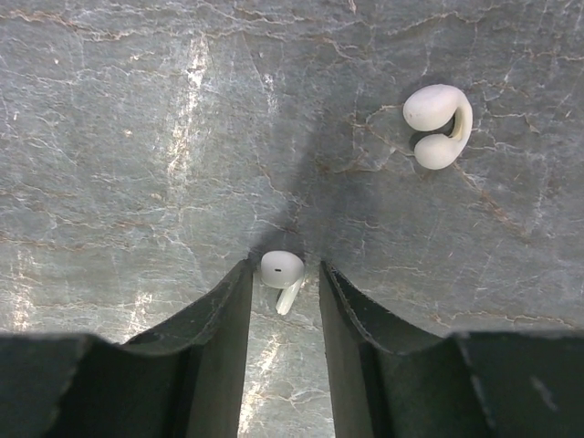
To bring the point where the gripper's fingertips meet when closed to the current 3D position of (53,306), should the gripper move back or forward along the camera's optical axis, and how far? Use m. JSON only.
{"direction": "forward", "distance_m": 0.020}

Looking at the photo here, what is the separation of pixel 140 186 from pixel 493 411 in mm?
141

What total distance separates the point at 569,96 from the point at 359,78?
7.2cm

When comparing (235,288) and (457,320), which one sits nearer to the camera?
(235,288)

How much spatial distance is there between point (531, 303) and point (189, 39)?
0.565ft

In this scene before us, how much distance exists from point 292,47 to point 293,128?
27 mm

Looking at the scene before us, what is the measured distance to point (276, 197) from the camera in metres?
0.142

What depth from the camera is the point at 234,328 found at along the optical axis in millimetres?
95

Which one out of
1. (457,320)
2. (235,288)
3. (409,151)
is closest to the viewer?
(235,288)

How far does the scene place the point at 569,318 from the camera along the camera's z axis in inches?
6.02

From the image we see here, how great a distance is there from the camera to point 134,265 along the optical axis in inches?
6.21

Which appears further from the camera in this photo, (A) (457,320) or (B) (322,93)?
(A) (457,320)

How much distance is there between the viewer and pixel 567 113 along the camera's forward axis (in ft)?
0.404

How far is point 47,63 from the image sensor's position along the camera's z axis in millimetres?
128

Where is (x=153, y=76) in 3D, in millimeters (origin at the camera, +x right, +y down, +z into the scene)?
(-49, -52, 128)

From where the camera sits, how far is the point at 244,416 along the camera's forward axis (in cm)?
18.8

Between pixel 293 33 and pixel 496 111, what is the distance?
7.6 cm

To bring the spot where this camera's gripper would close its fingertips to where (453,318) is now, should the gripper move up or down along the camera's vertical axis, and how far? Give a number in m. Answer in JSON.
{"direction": "down", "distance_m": 0.023}

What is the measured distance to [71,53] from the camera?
127 millimetres

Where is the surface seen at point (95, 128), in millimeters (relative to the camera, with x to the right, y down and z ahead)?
(-75, -35, 136)

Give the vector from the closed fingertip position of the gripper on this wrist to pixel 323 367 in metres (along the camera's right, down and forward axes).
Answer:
(0.018, 0.051, 0.023)

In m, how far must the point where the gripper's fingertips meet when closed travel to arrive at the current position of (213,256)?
0.032

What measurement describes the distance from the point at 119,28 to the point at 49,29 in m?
0.026

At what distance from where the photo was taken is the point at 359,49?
0.120 meters

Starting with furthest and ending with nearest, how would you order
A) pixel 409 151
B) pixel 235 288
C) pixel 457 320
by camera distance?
1. pixel 457 320
2. pixel 409 151
3. pixel 235 288

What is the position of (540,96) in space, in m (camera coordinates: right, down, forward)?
(0.086, -0.043, 0.122)
